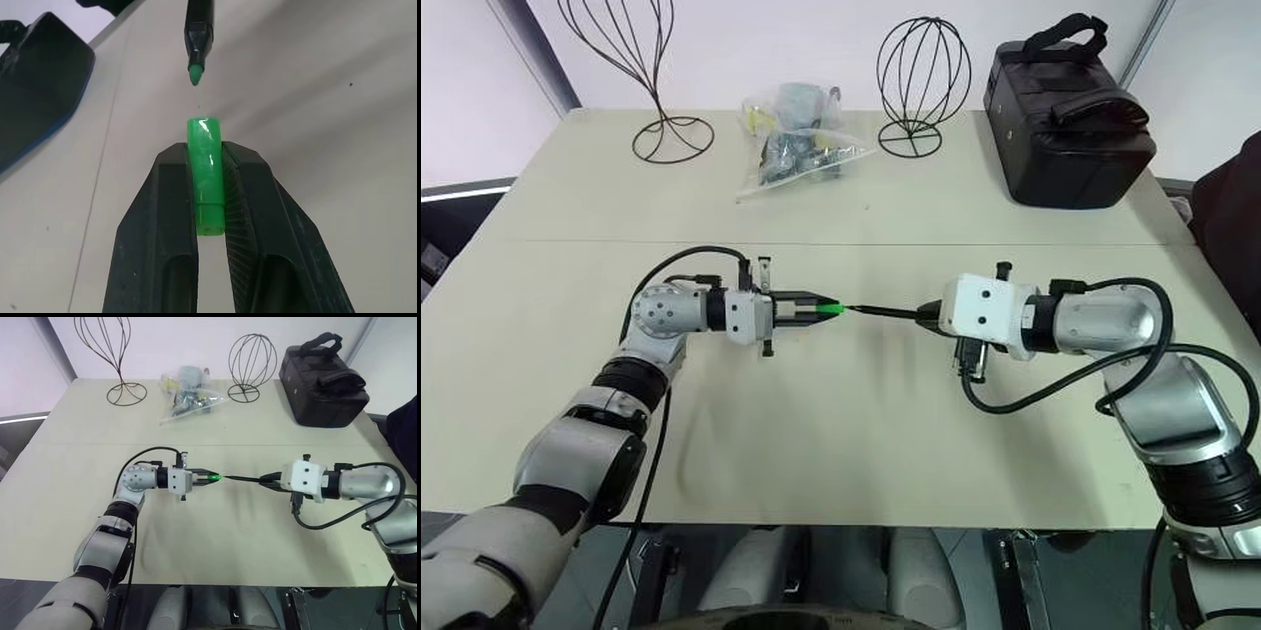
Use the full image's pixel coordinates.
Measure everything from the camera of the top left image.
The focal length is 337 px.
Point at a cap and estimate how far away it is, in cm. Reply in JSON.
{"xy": [205, 171], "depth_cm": 9.0}
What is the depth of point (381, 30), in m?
0.185
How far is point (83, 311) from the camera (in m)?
0.228
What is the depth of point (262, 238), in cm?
6.1
